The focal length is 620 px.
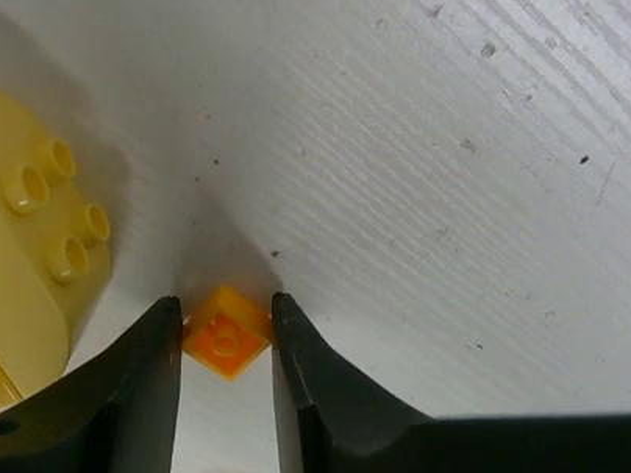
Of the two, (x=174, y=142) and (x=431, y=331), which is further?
(x=431, y=331)

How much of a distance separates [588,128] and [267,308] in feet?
0.27

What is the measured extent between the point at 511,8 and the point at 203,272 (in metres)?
0.09

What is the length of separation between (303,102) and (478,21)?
0.04 metres

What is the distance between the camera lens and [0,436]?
66 mm

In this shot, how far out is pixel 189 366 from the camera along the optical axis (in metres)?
0.16

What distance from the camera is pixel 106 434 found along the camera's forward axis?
0.235 ft

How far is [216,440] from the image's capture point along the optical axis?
170mm

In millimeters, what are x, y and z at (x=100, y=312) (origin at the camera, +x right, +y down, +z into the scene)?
(-54, 19, 150)

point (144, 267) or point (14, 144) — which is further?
point (144, 267)

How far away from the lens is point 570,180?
139 mm

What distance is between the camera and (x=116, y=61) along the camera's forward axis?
123 millimetres

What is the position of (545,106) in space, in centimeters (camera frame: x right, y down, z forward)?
(4.7, -2.7, 13.2)

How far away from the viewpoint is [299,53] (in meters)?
0.12

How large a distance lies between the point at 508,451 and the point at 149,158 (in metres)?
0.11

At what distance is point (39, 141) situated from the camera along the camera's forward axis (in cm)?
12.2

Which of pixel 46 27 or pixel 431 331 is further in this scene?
pixel 431 331

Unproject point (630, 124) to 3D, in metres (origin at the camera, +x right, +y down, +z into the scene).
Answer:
(0.064, -0.023, 0.134)

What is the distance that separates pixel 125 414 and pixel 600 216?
0.11m

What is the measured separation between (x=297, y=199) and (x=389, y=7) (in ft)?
0.14

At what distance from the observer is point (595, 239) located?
0.15m
